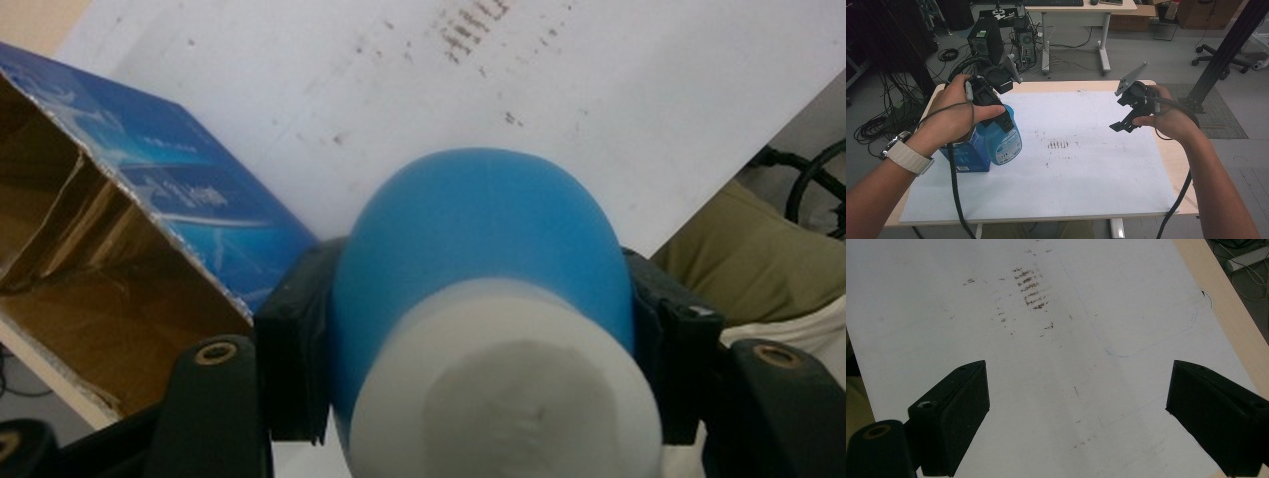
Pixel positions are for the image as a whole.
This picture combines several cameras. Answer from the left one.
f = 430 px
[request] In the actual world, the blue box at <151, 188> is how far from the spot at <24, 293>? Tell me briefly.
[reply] Roughly 101 mm in a straight line.
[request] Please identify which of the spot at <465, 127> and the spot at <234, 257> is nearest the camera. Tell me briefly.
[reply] The spot at <234, 257>, it seems.
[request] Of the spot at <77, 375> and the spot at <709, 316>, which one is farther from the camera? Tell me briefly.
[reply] The more distant is the spot at <77, 375>.
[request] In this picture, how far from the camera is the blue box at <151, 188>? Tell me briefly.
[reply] 229 mm or so.
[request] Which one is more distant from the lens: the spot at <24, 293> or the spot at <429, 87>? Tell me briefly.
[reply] The spot at <429, 87> is farther.
